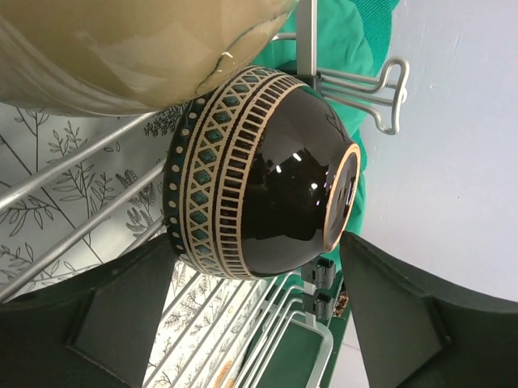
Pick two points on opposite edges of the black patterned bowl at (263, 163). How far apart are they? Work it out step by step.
True size ≈ 8.5 cm
Opposite edges: (237, 278), (285, 73)
Size in the image = √((285 − 237)² + (278 − 73)²) = 211 px
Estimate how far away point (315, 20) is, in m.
0.16
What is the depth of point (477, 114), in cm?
33.3
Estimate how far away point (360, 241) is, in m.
0.12
